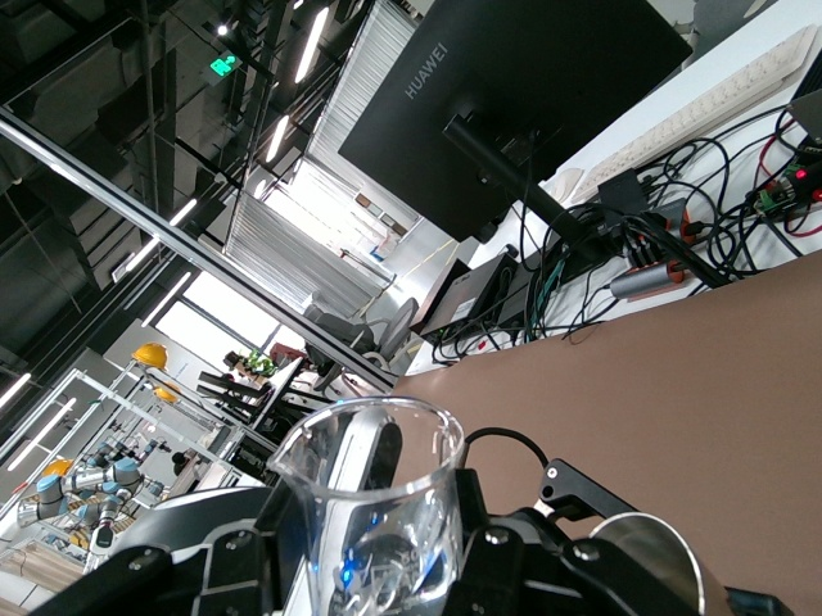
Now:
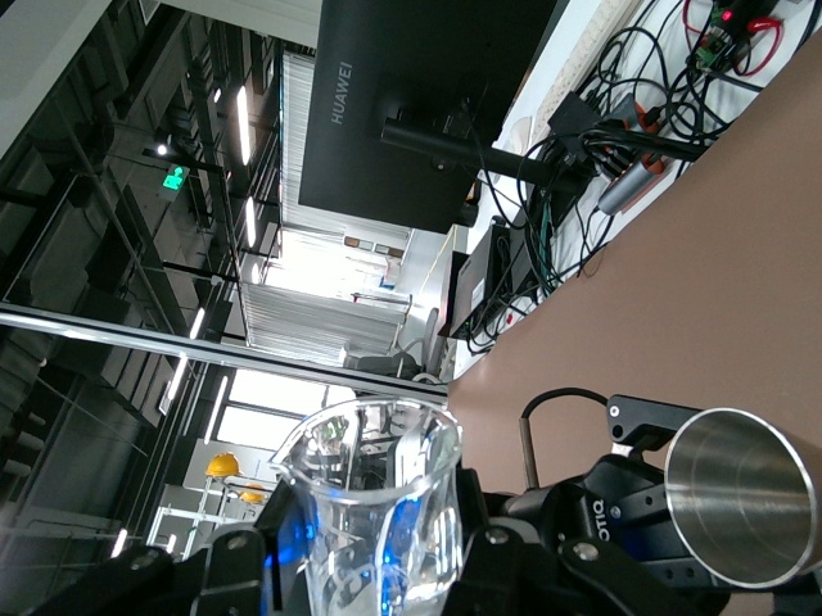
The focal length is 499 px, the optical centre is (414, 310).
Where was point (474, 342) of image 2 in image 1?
[440, 351]
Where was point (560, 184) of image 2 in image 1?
[584, 248]
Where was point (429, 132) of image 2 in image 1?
[489, 146]
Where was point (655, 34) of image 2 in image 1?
[730, 155]
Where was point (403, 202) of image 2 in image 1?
[435, 196]
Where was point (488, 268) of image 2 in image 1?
[483, 291]
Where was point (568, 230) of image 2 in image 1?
[571, 291]
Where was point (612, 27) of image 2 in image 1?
[694, 128]
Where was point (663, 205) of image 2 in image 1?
[667, 313]
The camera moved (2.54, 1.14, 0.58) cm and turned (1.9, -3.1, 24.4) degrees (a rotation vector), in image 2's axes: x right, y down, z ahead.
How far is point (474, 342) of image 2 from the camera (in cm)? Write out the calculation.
In image 1: (440, 351)
Lens distortion: small
Without the rotation = (440, 351) rotated by (-1.9, 3.1, -24.4) degrees = (485, 347)
Shift in x = 485 - 474 = 11 px
Pixels from centre = 485 - 414 = 71 px
Depth = (focal length * move right - pixels from centre * move ahead) / shift = (499 * 2.54 - 71 * 0.58) / 11 = (1267.46 - 41.18) / 11 = 1226.28 / 11 = 111.5 cm
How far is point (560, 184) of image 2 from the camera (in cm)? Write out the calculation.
In image 1: (584, 248)
Lens distortion: small
Without the rotation = (584, 248) rotated by (-1.9, 3.1, -24.4) degrees = (575, 192)
Shift in x = 575 - 560 = 15 px
Pixels from centre = 575 - 414 = 161 px
Depth = (focal length * move right - pixels from centre * move ahead) / shift = (499 * 2.54 - 161 * 0.58) / 15 = (1267.46 - 93.38) / 15 = 1174.08 / 15 = 78.3 cm
